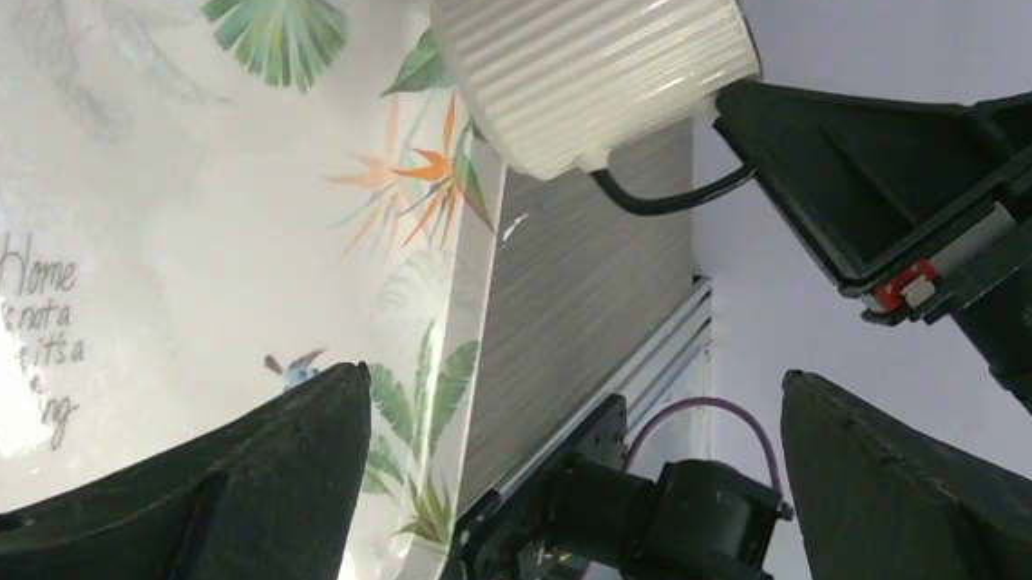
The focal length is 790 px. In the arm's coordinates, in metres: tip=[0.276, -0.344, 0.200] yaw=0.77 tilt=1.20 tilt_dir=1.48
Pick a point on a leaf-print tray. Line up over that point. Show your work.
Leaf-print tray: at (162, 171)
Spot straight below the gripper: (49, 287)
Gap right in the image ≈ 0.038 m
Gap up in the image ≈ 0.031 m
Image right, in the arm's axes = (cos(yaw), sin(yaw)) = (cos(0.77), sin(0.77)) = (0.718, 0.696)
Image up, in the arm's axes = (-sin(yaw), cos(yaw)) = (-0.696, 0.718)
Move = gap right · image right + gap up · image up = 0.038 · (0.718, 0.696) + 0.031 · (-0.696, 0.718) = (0.006, 0.049) m
Goal = tip + move = (0.276, -0.344) + (0.006, 0.049) = (0.282, -0.295) m
Distance to move = √(0.006² + 0.049²) = 0.049 m
Already lined up (within 0.02 m)? 0.049 ≥ 0.02, so no
